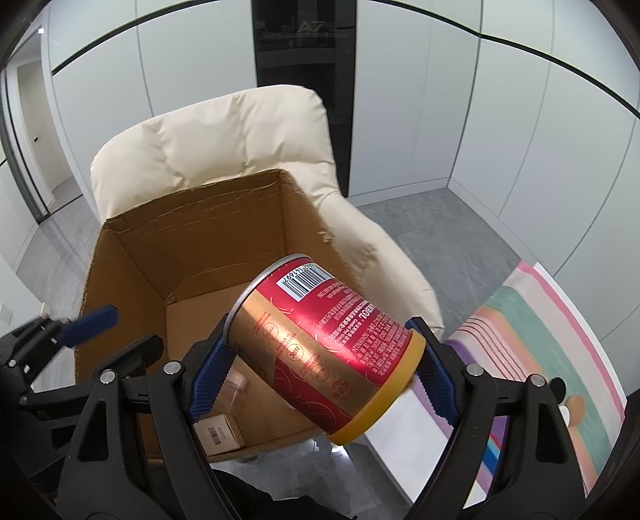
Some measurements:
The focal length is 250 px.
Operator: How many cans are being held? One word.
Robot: One
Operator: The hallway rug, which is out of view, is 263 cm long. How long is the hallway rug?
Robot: The hallway rug is 263 cm long.
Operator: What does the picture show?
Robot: A gripper with blue pads holds a red and gold can with a yellow lid over an open cardboard box, with a cream padded chair behind it and striped fabric to the right.
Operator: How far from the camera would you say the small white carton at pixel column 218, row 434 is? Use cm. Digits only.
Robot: 23
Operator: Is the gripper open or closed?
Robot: The gripper is partly open, with its fingers around a can.
